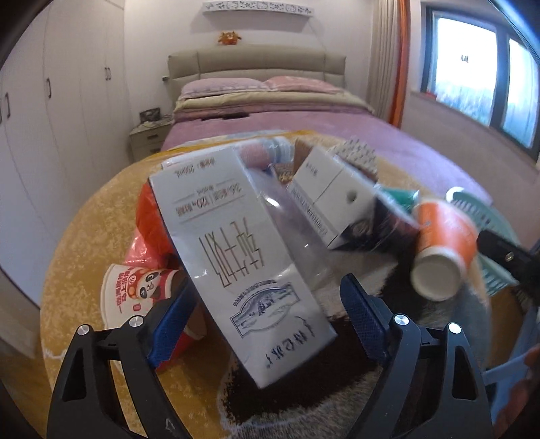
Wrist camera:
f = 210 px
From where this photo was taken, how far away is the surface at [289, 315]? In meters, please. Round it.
About 0.10 meters.
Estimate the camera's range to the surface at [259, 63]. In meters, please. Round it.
Close to 1.58 meters.
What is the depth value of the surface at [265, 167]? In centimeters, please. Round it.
It's 26 centimeters away.
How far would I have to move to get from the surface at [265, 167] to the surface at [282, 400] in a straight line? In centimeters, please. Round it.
Approximately 25 centimeters.
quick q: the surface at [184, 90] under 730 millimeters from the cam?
no
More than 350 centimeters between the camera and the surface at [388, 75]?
no
